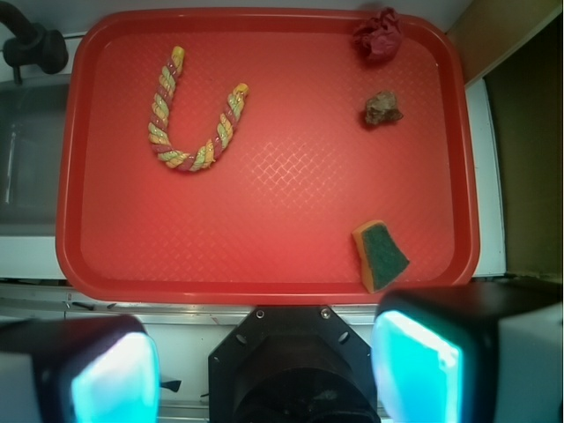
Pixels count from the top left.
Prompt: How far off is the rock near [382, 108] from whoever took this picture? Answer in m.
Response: 0.280 metres or so.

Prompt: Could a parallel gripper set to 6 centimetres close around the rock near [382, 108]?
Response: Yes

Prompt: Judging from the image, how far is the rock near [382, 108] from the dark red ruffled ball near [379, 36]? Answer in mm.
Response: My estimate is 78 millimetres.

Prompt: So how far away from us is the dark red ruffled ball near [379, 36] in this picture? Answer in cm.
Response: 28.5 centimetres, roughly.

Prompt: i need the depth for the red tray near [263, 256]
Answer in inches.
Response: It's about 11.2 inches away.

